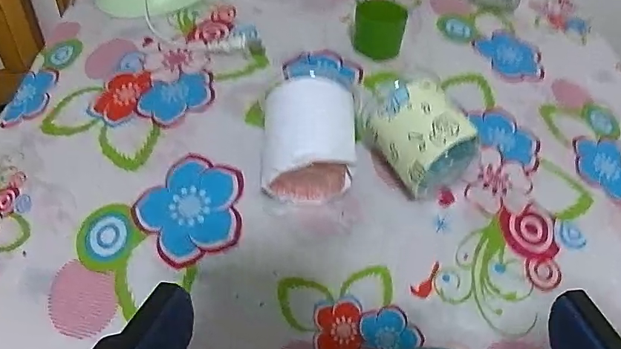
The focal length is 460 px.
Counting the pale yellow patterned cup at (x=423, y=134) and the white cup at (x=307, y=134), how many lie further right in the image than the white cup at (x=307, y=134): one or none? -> one
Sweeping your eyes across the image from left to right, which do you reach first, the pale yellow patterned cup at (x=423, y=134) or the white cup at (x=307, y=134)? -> the white cup
